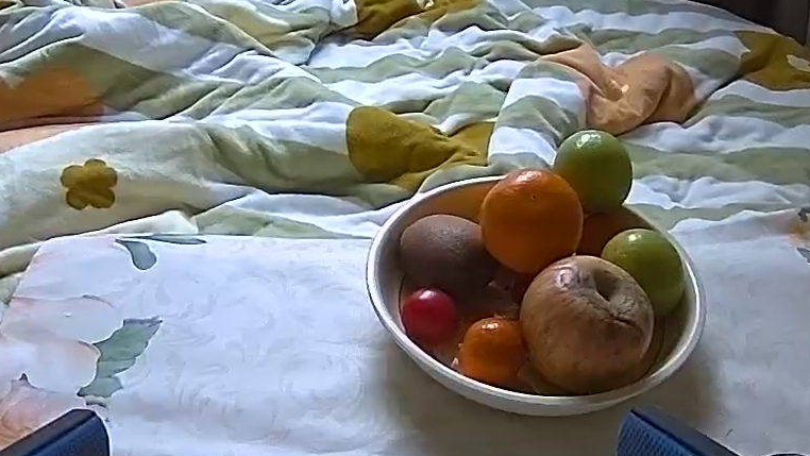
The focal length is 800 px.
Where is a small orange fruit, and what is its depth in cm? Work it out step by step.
Location: (491, 349)
Edges: (482, 381), (504, 315)
Size in the image = sqrt((504 - 482)^2 + (381 - 315)^2) = 70 px
Physical size: about 3.5 cm
Distance = focal length * physical size / size in the image = 800 * 3.5 / 70 = 40.0 cm
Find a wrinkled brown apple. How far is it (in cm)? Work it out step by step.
Location: (587, 323)
Edges: (567, 258), (609, 389)
Size in the image = sqrt((609 - 567)^2 + (389 - 258)^2) = 138 px
Physical size: about 6.9 cm
Distance = focal length * physical size / size in the image = 800 * 6.9 / 138 = 40.0 cm
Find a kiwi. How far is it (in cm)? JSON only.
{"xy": [442, 251], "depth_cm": 45.0}
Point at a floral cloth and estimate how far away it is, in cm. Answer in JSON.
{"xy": [255, 450], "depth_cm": 38.7}
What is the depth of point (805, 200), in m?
0.859
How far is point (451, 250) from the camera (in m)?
0.449
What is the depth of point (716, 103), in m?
1.027
